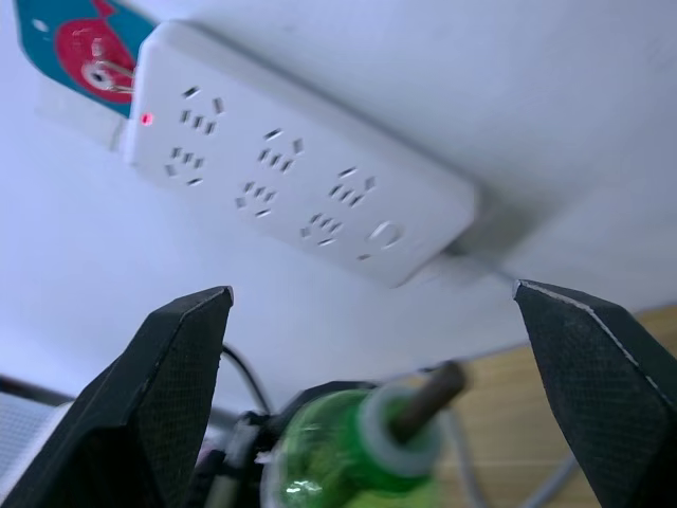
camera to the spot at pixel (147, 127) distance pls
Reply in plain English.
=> I'd estimate 22.5cm.
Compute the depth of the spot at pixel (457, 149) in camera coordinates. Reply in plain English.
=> The camera is 24.3cm from the spot at pixel (457, 149).
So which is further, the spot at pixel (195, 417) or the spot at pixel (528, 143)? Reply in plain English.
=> Farther: the spot at pixel (528, 143)
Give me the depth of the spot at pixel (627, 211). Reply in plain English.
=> The camera is 25.7cm from the spot at pixel (627, 211).
